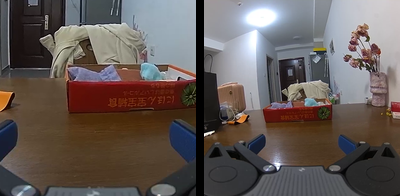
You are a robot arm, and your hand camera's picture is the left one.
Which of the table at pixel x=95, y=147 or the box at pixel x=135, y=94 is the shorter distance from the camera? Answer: Should be the table.
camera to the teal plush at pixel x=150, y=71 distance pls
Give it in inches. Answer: It's roughly 24.0 in from the lens.
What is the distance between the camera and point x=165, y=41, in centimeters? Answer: Somewhere near 180.3 cm.
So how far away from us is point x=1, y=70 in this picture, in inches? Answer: It's about 166.1 in away.
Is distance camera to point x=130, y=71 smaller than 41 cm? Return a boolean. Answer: false
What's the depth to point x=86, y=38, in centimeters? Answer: It's about 132.4 cm away.
